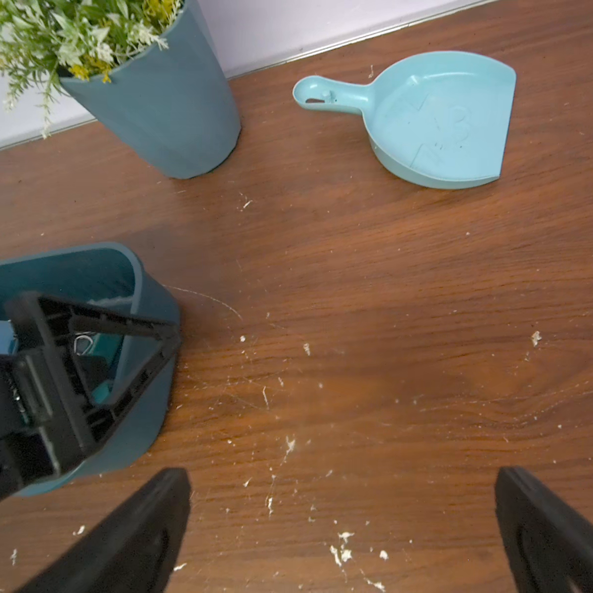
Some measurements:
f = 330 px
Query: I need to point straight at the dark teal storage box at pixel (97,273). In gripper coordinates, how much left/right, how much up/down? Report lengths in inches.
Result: The gripper should go 7.8 inches to the left and 0.8 inches down.
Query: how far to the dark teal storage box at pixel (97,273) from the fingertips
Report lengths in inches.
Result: About 11.1 inches straight-line.
